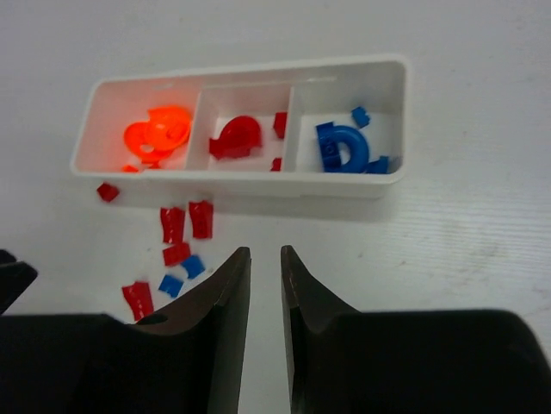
Question: Along the tool's pointing axis, how far past the tip is the small blue lego brick at x=360, y=116?
Answer: 6.4 in

Question: Which way, and how far, should the hand shift sideways to be centered on the small blue lego brick at x=360, y=116?
Answer: right by 3.0 in

Question: I need the distance from the fingertips to the white three-compartment tray at x=316, y=92.
Answer: 7.2 in

Question: Teleop check — nudging the hand 5 in forward, would it still be short of the small blue plastic brick at x=192, y=263? Yes or no?
Answer: no

Question: Do we move right or left to line up with the small blue plastic brick at x=192, y=263?
Answer: left

